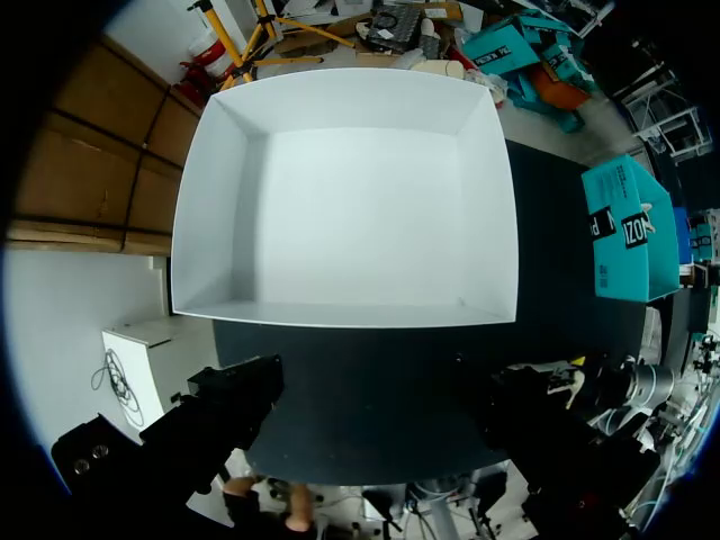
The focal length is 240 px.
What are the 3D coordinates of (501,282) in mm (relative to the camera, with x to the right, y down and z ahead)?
(144, 5, 235)

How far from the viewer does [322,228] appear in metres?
0.34

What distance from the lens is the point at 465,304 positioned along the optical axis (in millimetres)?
336

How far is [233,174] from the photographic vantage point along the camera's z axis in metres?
0.31

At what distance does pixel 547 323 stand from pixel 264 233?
52.1cm

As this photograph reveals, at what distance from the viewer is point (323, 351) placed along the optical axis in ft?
1.13

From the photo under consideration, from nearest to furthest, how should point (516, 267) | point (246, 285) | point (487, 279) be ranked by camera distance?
point (516, 267) → point (487, 279) → point (246, 285)

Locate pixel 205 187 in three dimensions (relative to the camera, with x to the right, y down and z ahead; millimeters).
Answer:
(-222, -123, 245)

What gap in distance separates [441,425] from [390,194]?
0.40 metres

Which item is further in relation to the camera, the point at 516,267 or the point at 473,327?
the point at 473,327

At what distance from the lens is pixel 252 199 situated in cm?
33.8

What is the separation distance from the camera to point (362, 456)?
0.35m

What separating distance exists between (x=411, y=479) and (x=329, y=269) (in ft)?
1.48

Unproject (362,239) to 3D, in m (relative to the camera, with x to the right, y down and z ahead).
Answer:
(-0.011, -0.058, 0.343)

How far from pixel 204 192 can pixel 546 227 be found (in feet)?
1.84

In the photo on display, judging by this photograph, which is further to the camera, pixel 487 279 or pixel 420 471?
pixel 420 471

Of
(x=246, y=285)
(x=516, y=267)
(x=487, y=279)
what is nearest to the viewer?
(x=516, y=267)

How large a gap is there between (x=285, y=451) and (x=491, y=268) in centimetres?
47.5

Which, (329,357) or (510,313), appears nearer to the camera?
(510,313)

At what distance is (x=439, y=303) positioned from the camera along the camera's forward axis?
0.35 m

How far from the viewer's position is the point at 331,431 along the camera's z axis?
349 mm

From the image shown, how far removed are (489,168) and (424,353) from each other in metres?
0.28

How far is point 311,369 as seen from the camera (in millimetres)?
346
